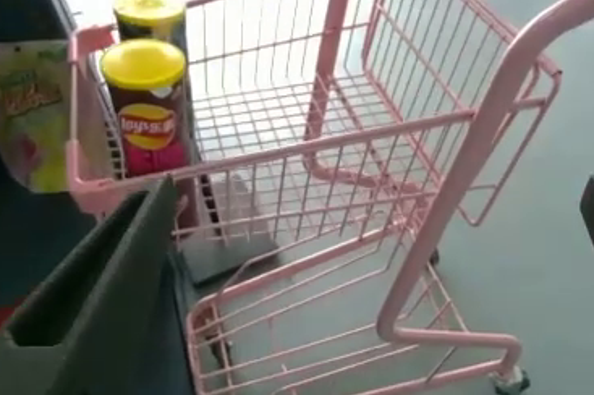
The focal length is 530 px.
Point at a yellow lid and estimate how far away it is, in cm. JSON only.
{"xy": [141, 63], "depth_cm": 43.6}
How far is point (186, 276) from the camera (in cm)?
124.0
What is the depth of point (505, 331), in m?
1.236
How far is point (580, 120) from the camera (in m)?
1.694
